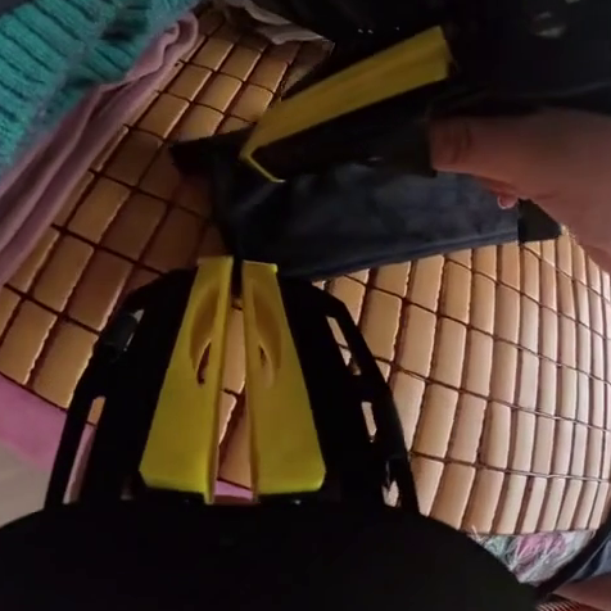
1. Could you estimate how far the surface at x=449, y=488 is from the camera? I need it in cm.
The estimated depth of the surface at x=449, y=488 from the camera is 21.4 centimetres.
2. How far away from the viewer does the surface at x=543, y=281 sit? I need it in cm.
Relative to the camera, the surface at x=543, y=281 sits at a depth of 28.6 centimetres.
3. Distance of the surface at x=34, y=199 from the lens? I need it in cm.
From where the picture was taken, the surface at x=34, y=199 is about 16.2 centimetres away.
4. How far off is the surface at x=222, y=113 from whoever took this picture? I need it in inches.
The z-distance from the camera to the surface at x=222, y=113 is 9.5 inches.
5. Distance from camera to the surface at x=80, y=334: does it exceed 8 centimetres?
yep
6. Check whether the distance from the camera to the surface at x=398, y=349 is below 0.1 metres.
nope
